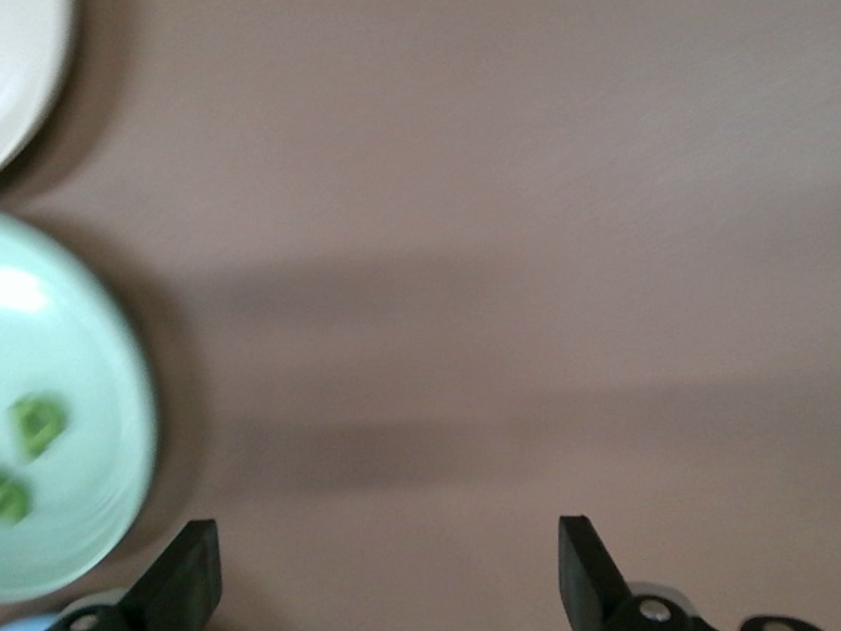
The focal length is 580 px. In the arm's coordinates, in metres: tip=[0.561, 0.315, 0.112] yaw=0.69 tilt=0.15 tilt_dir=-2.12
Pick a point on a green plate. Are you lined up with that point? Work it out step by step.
Green plate: pixel (36, 328)
Spot straight below the gripper: (437, 402)
Error right in the image ≈ -0.197 m
Error up in the image ≈ 0.036 m
Image right, in the arm's axes = (cos(yaw), sin(yaw)) = (cos(0.69), sin(0.69)) = (0.771, 0.637)
Image up, in the arm's axes = (-sin(yaw), cos(yaw)) = (-0.637, 0.771)
Move = error right * image right + error up * image up = -0.197 * (0.771, 0.637) + 0.036 * (-0.637, 0.771) = (-0.175, -0.098) m
Goal = tip + move = (0.561, 0.315) + (-0.175, -0.098) = (0.386, 0.217) m
Distance to move = sqrt((-0.175)^2 + (-0.098)^2) = 0.201 m
Lined up (within 0.02 m)? 0.201 >= 0.02, so no
